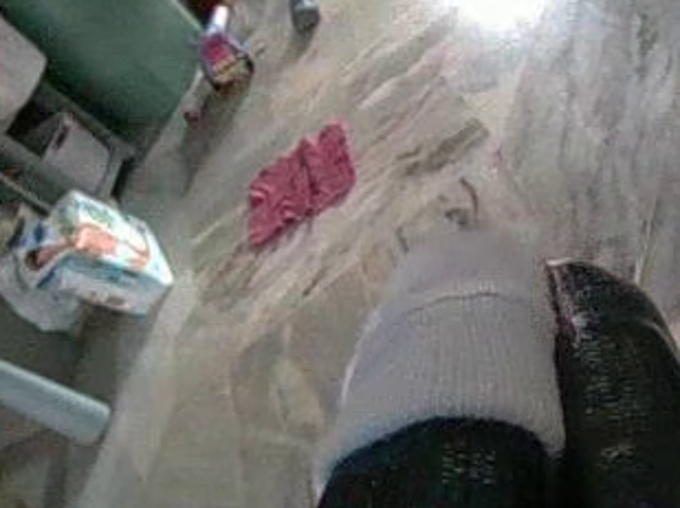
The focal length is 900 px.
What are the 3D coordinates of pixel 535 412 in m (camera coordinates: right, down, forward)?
(0.014, 0.012, 0.064)

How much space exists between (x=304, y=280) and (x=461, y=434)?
148.4cm

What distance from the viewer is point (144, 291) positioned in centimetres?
180.6

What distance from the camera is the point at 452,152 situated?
1472 millimetres

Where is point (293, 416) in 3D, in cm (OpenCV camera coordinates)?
(-6.6, 24.6, 136.7)

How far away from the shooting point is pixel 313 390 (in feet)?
4.489

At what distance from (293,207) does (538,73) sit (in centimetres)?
53.0

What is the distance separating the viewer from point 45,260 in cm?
176.6

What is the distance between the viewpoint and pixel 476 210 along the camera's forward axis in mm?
1351

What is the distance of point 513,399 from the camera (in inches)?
2.51

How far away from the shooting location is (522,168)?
4.387 feet

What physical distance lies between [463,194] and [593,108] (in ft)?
0.800

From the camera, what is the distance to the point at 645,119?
122.0 centimetres

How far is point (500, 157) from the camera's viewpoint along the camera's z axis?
1385 millimetres

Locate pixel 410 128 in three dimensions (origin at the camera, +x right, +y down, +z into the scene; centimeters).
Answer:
(12.9, -22.8, 159.5)

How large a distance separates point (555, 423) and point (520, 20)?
5.199ft

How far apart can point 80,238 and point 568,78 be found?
980mm
